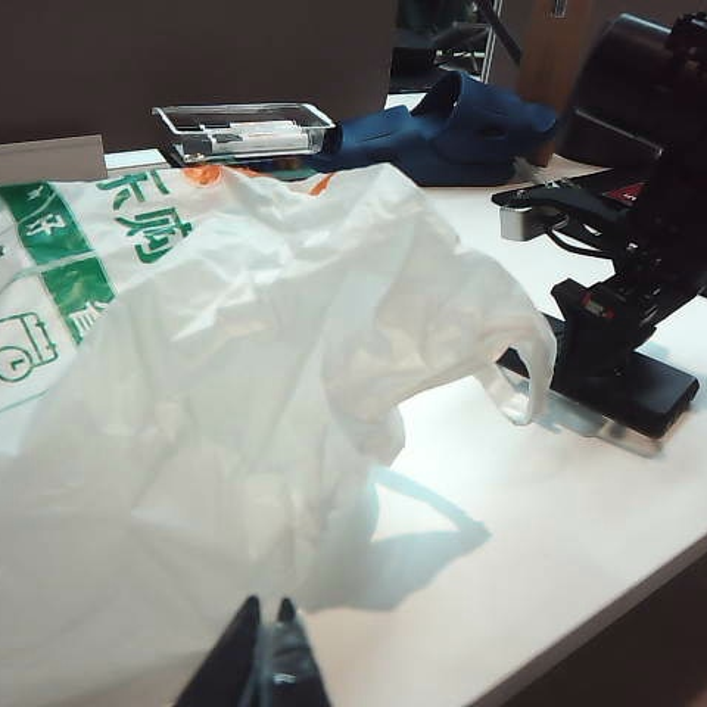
- Are your fingers closer to the power bank seen at 645,392 or the bag seen at 143,414?
- The bag.
